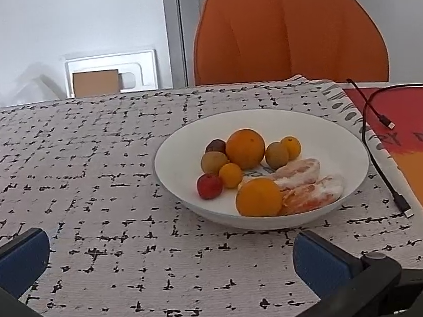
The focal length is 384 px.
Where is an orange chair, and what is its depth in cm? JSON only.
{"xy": [290, 33], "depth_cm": 86.8}
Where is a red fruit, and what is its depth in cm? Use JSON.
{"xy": [209, 185], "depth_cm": 34.7}
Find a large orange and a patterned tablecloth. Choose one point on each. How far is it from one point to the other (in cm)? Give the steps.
Large orange: pixel (245, 148), depth ~ 37.4 cm
Patterned tablecloth: pixel (106, 191), depth ~ 39.2 cm
Offset in the image plane ~ 14.7 cm
Depth offset = 39.2 - 37.4 = 1.8 cm
Distance = sqrt(offset in the image plane**2 + depth offset**2) = sqrt(14.7**2 + 1.8**2) = 14.8 cm
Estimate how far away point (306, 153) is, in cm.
39.3
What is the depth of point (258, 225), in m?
0.282
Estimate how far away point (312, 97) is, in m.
0.541
